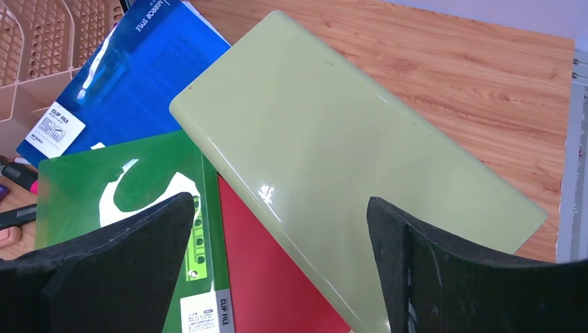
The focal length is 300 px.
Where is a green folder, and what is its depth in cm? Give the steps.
Pixel: (315, 143)
Endpoints: (274, 236), (415, 111)
Size in the image = sqrt((415 - 274)^2 + (236 - 111)^2) = 188 px
Real size: about 14.5 cm
Distance = focal length * real size / size in the image = 300 * 14.5 / 188 = 23.1 cm
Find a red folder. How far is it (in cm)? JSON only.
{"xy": [280, 304], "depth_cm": 34.0}
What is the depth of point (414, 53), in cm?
50.1
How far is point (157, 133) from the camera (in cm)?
42.7
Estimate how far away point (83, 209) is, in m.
0.399
